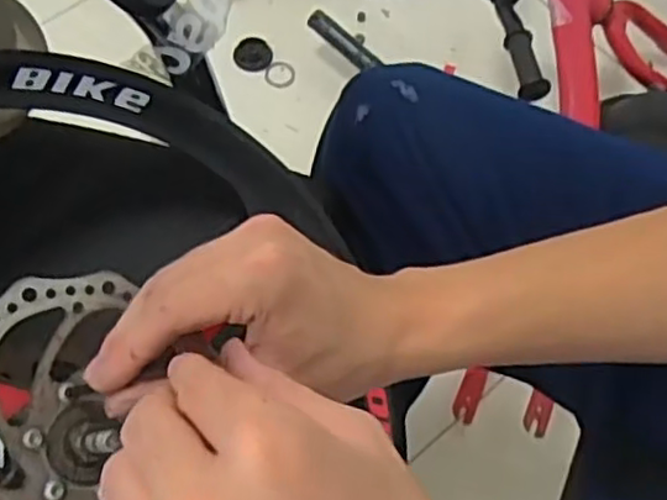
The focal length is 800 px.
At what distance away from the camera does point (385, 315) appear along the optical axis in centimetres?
33.0

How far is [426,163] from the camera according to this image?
50.8 cm

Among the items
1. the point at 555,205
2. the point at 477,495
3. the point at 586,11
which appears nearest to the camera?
the point at 555,205

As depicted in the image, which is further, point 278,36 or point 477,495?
point 278,36

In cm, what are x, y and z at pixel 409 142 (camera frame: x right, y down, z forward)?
(4.9, -7.0, 51.4)

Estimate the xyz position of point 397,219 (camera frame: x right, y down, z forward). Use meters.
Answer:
(0.042, -0.021, 0.534)

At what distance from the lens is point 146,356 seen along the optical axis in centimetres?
30.7

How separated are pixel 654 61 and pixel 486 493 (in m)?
0.67

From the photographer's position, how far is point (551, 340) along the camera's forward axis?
34.8cm

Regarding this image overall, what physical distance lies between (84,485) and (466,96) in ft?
1.10

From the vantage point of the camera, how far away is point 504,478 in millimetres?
868

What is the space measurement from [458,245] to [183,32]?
215 millimetres

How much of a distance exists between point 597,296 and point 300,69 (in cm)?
85.7

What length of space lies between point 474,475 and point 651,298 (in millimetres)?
569

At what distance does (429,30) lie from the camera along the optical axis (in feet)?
3.87

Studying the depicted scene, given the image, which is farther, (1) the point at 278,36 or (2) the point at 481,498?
(1) the point at 278,36

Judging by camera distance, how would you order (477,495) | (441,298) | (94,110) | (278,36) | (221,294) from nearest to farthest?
1. (221,294)
2. (441,298)
3. (94,110)
4. (477,495)
5. (278,36)

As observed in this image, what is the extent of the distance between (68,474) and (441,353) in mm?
172

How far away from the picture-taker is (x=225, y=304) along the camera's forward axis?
0.30 meters

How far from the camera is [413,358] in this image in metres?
0.34

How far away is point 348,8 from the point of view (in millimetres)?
1188

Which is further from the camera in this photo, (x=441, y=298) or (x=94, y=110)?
(x=94, y=110)

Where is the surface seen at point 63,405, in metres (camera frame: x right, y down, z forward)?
(-0.122, 0.070, 0.356)
